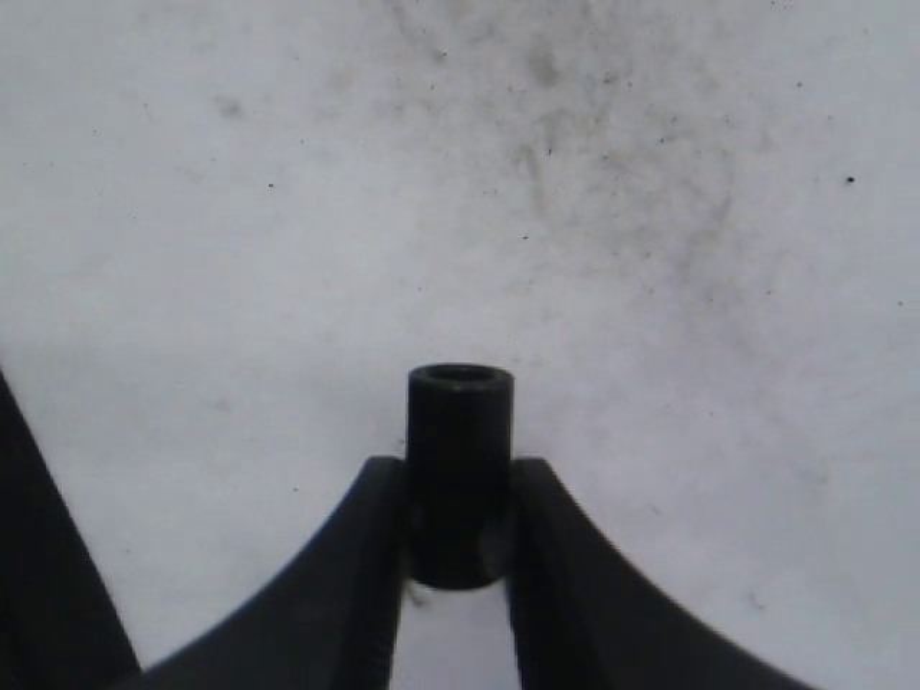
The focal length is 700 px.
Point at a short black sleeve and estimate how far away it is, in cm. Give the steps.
Pixel: (460, 433)
Edge pixels: (456, 590), (461, 364)
Size in pixels = sqrt((461 - 456)^2 + (590 - 364)^2) = 226 px
Physical size: about 3.7 cm
Distance = focal length * physical size / size in pixels = 700 * 3.7 / 226 = 11.5 cm
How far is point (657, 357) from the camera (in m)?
0.32
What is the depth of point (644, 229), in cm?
31.6
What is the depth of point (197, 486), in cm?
28.8
